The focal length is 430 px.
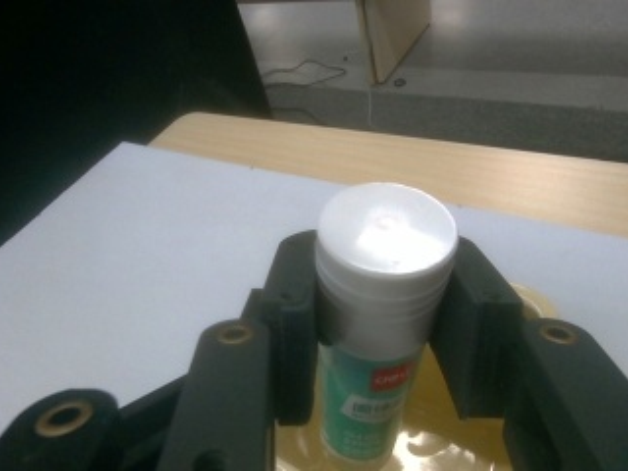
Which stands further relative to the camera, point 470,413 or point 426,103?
point 426,103

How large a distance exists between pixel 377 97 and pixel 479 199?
143.8 cm

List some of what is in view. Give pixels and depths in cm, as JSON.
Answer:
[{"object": "glue stick", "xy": [381, 295], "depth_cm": 7.8}]

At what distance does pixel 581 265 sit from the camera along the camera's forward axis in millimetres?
257

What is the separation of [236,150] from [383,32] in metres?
1.38

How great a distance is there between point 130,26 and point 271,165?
1019mm

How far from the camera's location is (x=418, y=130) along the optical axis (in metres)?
1.48

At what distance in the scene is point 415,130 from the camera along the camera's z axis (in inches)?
58.40

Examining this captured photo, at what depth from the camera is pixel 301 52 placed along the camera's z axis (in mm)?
2105

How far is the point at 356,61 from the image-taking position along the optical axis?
1905 mm

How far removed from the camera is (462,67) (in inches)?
65.93

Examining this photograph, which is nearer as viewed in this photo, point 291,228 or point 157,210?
point 291,228

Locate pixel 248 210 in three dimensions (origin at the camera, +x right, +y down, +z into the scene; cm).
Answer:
(-5.6, -2.1, 37.1)

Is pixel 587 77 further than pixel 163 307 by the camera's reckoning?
Yes

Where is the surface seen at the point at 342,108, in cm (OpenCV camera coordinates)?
(11.4, -49.9, 167.7)

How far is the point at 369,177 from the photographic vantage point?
388 mm

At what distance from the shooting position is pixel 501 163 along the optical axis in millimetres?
361

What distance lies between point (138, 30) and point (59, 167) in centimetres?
43.8
